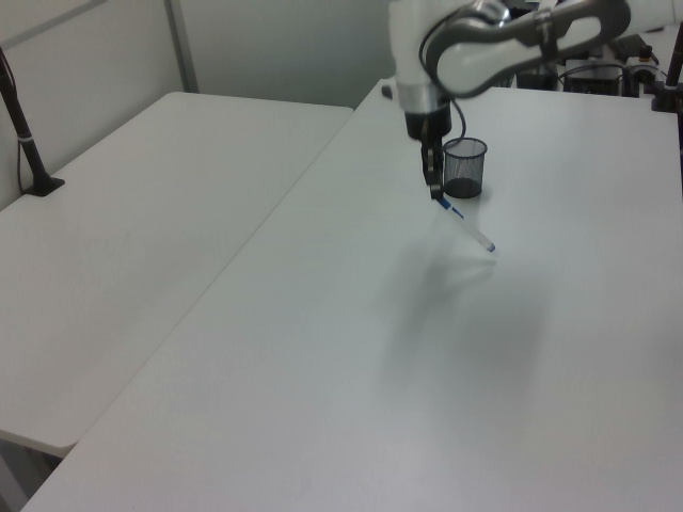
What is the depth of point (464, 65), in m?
0.859
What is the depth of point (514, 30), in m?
0.831
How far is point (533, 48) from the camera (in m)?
0.836
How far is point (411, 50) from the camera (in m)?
0.960
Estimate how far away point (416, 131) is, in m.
1.051
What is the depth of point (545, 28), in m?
0.820
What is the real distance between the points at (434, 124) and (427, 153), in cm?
5.2
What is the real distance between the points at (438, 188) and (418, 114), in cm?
14.5
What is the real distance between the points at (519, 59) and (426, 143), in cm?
24.1
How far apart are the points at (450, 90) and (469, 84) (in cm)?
2.8
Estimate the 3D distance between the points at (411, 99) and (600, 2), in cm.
30.7
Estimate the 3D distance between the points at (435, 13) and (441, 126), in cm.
17.9
